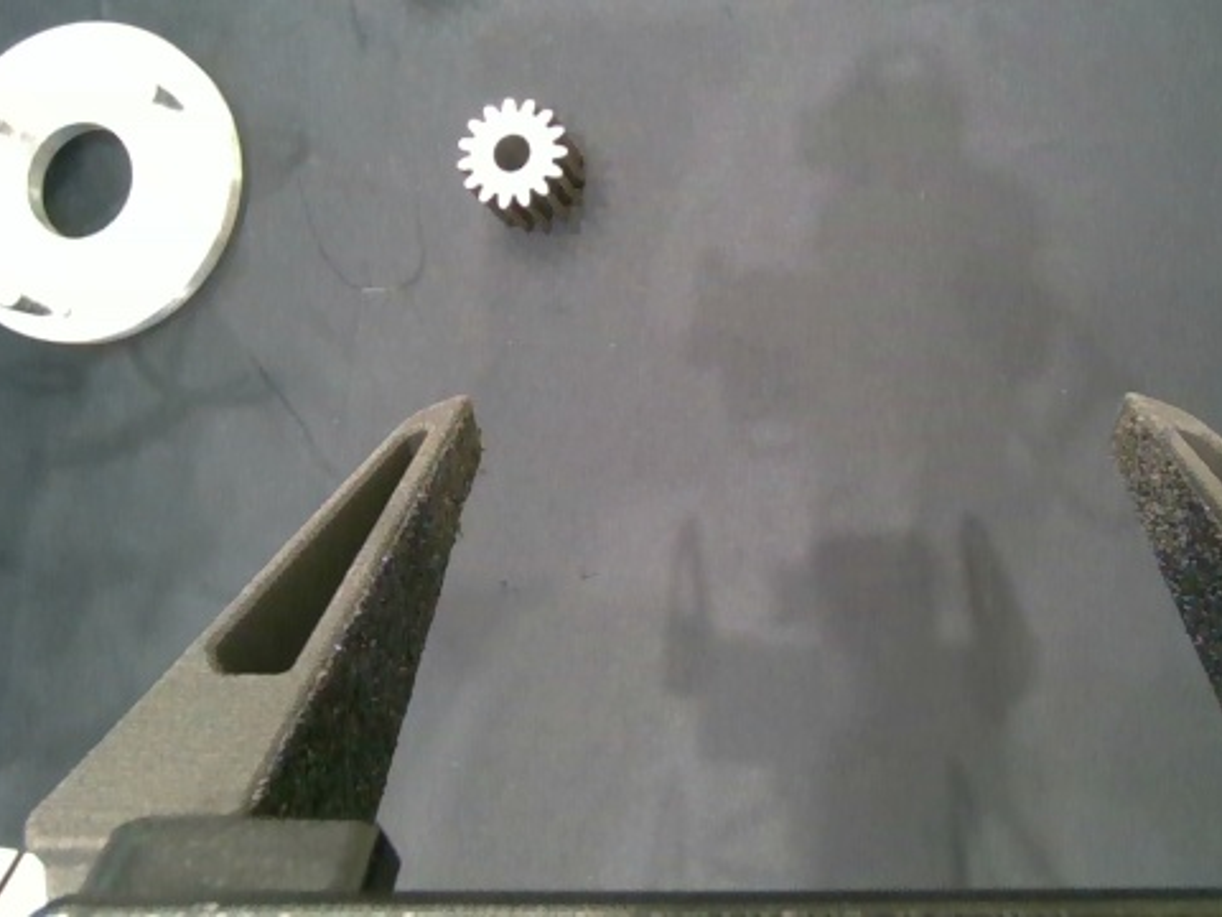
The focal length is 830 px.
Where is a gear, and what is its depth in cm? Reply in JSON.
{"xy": [523, 161], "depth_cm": 31.6}
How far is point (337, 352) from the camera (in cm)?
33.6
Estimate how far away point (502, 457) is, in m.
0.324
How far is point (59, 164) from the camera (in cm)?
35.9
